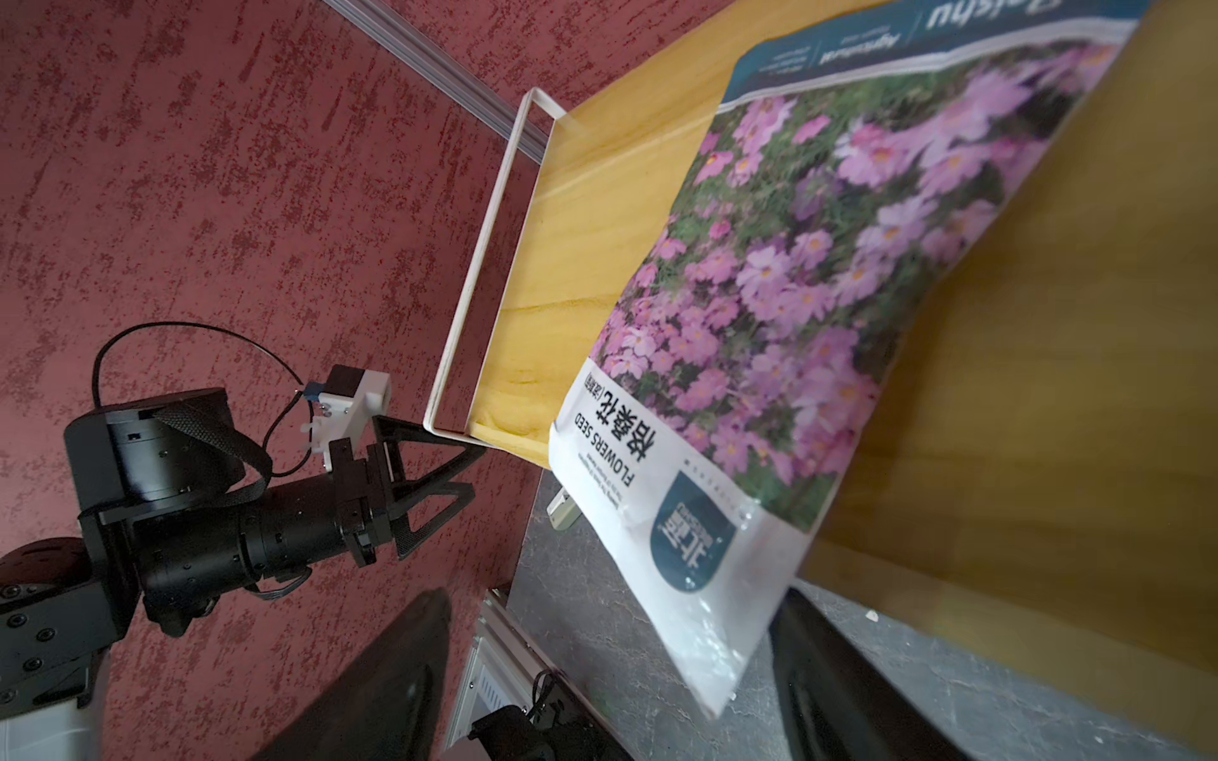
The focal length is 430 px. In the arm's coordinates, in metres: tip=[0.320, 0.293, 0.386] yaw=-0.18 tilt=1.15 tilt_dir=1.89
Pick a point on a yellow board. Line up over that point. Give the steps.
Yellow board: at (1021, 524)
Spot straight below the gripper: (699, 614)
Error right in the picture: about 0.071 m
Error up in the picture: about 0.015 m
Picture right, in the arm's axes = (cos(yaw), sin(yaw)) = (cos(-0.18), sin(-0.18)) = (0.984, -0.179)
Picture up, in the arm's axes = (-sin(yaw), cos(yaw)) = (0.179, 0.984)
Move = error right * picture right + error up * picture up = 0.071 * (0.984, -0.179) + 0.015 * (0.179, 0.984) = (0.073, 0.002) m
Target = tip + move = (0.320, 0.293) + (0.073, 0.002) = (0.393, 0.295) m
Distance to move = sqrt(0.073^2 + 0.002^2) = 0.073 m
Already lined up (within 0.02 m)? 0.073 >= 0.02, so no
